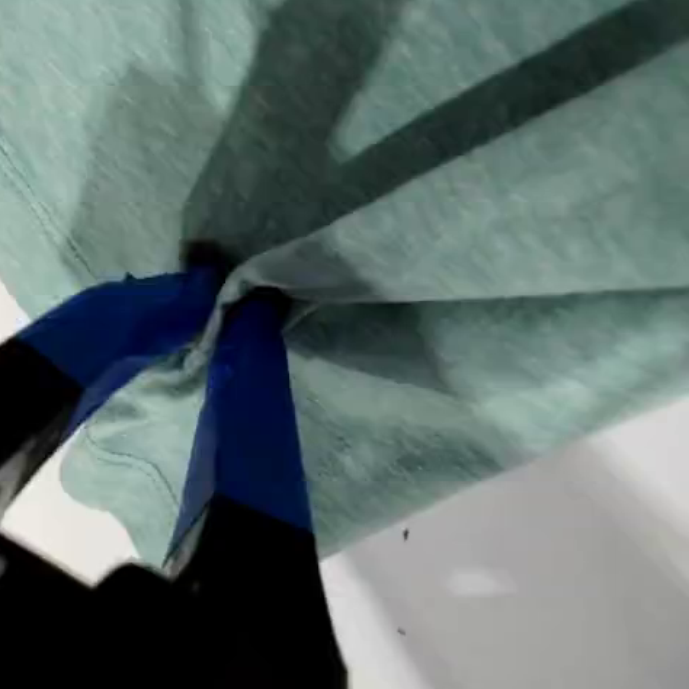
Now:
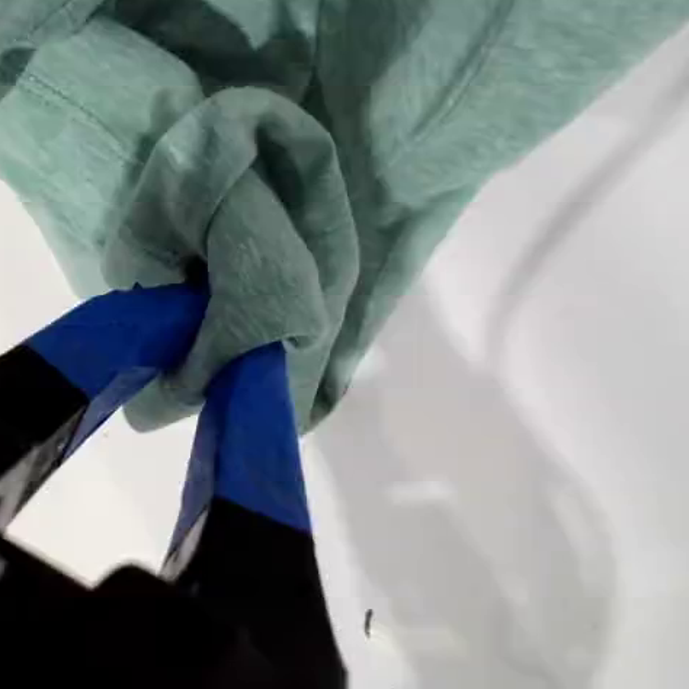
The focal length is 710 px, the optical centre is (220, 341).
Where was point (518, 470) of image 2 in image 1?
out of view
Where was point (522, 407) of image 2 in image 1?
out of view
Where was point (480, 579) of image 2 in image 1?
out of view
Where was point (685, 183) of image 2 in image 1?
out of view
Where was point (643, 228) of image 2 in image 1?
out of view
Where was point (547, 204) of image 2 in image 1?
out of view
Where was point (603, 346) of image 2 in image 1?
out of view
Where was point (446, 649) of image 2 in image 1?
out of view
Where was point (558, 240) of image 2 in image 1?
out of view
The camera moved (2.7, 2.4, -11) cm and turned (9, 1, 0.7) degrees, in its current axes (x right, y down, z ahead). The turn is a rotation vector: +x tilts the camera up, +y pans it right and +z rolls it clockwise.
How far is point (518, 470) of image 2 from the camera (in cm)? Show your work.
In image 1: out of view, so can't triangulate
Estimated depth ≈ 21.2 cm
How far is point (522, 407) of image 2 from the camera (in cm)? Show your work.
In image 1: out of view, so can't triangulate
Estimated depth ≈ 20.4 cm
